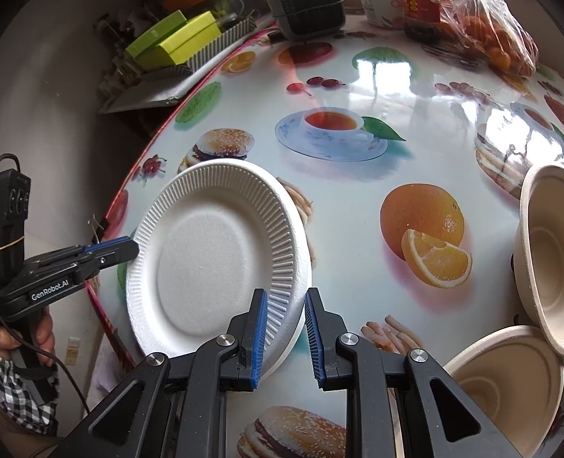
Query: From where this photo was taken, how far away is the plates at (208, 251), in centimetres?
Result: The depth is 16.4 centimetres.
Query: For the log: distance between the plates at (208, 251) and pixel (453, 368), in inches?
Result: That's roughly 7.6 inches.
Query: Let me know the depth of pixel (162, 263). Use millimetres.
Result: About 178 millimetres from the camera.
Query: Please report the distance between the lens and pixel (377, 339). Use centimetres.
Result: About 12.3 centimetres.
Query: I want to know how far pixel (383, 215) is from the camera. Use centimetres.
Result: Maybe 15.1 centimetres.
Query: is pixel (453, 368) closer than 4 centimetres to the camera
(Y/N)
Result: N
